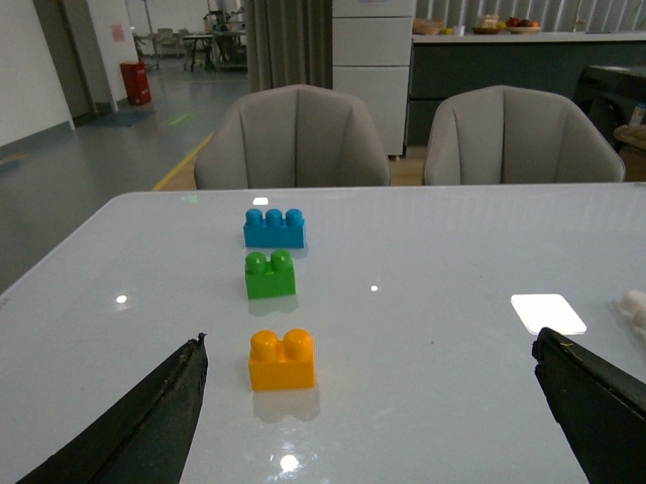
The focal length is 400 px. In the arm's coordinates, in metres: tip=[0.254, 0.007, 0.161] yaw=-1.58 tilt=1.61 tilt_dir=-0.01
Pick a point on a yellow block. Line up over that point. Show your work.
Yellow block: at (283, 360)
Spot straight below the gripper: below the picture
Error right in the picture ≈ -0.040 m
Error up in the picture ≈ 0.208 m
Picture right, in the arm's axes = (cos(yaw), sin(yaw)) = (cos(-1.58), sin(-1.58)) = (-0.009, -1.000)
Picture up, in the arm's axes = (-sin(yaw), cos(yaw)) = (1.000, -0.009)
Move = error right × picture right + error up × picture up = -0.040 × (-0.009, -1.000) + 0.208 × (1.000, -0.009) = (0.208, 0.038) m
Goal = tip + move = (0.254, 0.007) + (0.208, 0.038) = (0.462, 0.045) m
Distance to move = √(0.208² + 0.038²) = 0.211 m
Lined up before the move (within 0.02 m)? 0.211 ≥ 0.02, so no
